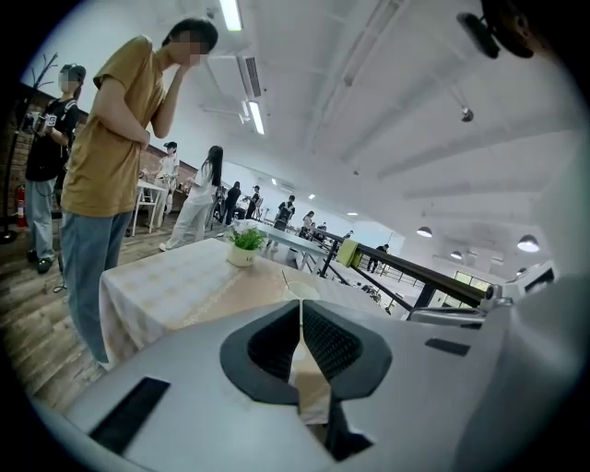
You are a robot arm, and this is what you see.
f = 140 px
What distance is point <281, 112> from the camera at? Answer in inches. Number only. 94.7
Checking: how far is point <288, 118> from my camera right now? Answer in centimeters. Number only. 252.9
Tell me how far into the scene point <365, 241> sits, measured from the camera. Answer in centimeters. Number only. 428.3
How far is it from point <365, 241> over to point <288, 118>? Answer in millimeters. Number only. 4088
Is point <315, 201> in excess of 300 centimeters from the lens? Yes
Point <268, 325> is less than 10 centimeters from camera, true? Yes
